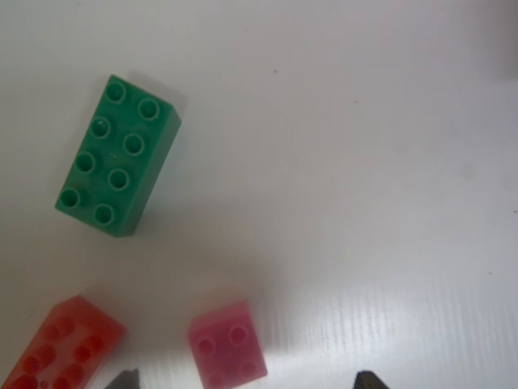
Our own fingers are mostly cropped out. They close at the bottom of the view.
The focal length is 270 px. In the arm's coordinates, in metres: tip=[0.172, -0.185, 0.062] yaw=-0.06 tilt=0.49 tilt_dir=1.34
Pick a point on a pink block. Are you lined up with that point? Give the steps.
Pink block: pixel (222, 336)
Spot straight below the gripper: (241, 344)
Error right in the image ≈ -0.009 m
Error up in the image ≈ 0.003 m
Image right, in the arm's axes = (cos(yaw), sin(yaw)) = (cos(-0.06), sin(-0.06)) = (0.998, -0.060)
Image up, in the arm's axes = (-sin(yaw), cos(yaw)) = (0.060, 0.998)
Move = error right × image right + error up × image up = -0.009 × (0.998, -0.060) + 0.003 × (0.060, 0.998) = (-0.009, 0.004) m
New position = tip + move = (0.172, -0.185) + (-0.009, 0.004) = (0.163, -0.181) m
Length of the move = √((-0.009)² + 0.004²) = 0.010 m
Lined up (within 0.02 m)? 0.010 < 0.02, so yes
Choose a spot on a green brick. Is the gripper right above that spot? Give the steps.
Green brick: pixel (135, 122)
Spot straight below the gripper: (241, 344)
Error right in the image ≈ -0.048 m
Error up in the image ≈ 0.096 m
Image right, in the arm's axes = (cos(yaw), sin(yaw)) = (cos(-0.06), sin(-0.06)) = (0.998, -0.060)
Image up, in the arm's axes = (-sin(yaw), cos(yaw)) = (0.060, 0.998)
Move = error right × image right + error up × image up = -0.048 × (0.998, -0.060) + 0.096 × (0.060, 0.998) = (-0.042, 0.099) m
New position = tip + move = (0.172, -0.185) + (-0.042, 0.099) = (0.130, -0.086) m
Length of the move = √((-0.042)² + 0.099²) = 0.108 m
Lined up (within 0.02 m)? 0.108 ≥ 0.02, so no
